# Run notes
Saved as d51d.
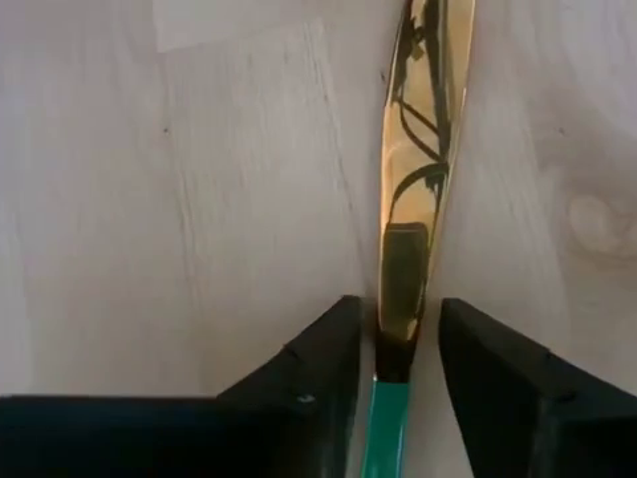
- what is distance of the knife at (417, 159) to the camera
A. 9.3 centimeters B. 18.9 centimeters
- A
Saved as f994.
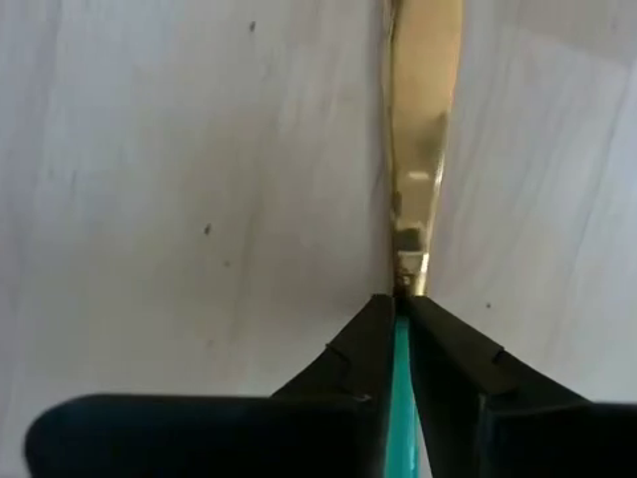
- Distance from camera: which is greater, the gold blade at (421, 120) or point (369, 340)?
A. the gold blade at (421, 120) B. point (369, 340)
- A
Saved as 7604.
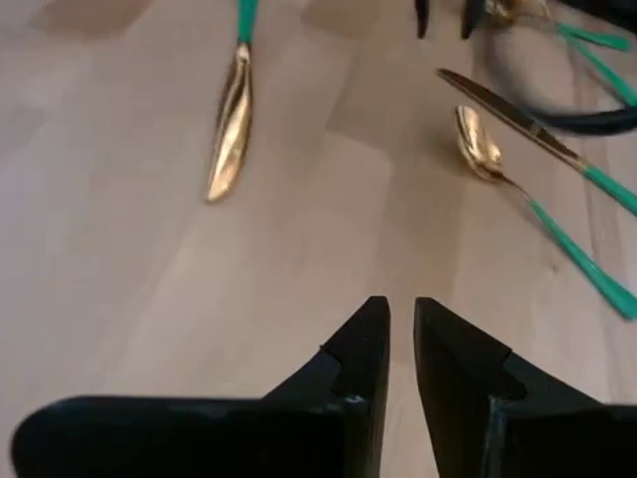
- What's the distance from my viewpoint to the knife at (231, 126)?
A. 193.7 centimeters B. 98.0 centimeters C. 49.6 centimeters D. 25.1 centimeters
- D
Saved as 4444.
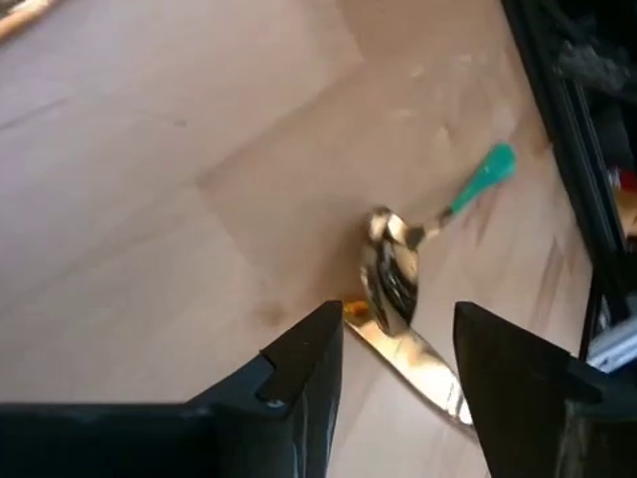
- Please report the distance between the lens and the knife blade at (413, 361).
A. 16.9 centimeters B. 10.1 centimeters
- A
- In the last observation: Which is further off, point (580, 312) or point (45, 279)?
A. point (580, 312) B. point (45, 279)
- A
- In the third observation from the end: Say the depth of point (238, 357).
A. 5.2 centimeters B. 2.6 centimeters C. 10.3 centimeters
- C
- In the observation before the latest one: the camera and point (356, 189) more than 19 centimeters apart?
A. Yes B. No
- A
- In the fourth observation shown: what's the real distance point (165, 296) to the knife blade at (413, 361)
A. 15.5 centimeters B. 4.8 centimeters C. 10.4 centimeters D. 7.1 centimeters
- C
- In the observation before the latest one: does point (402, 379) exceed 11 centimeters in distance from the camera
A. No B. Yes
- B
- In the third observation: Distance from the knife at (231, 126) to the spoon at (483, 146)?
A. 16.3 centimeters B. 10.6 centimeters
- A
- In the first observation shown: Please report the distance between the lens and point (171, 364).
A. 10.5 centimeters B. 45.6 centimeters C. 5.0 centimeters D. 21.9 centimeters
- A
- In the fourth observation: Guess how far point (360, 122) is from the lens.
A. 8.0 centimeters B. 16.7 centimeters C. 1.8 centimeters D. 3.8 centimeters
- B
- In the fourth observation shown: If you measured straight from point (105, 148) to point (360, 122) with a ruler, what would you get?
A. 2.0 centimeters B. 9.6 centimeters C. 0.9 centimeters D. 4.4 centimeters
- B
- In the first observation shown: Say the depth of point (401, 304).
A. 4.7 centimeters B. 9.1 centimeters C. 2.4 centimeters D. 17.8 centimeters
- B
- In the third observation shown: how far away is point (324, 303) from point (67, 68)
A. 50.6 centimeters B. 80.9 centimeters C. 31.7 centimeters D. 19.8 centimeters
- D
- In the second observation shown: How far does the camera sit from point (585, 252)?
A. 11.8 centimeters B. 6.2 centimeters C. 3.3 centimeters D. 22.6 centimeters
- A
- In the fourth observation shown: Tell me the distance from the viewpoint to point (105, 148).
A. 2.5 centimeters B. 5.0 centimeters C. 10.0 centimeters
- C
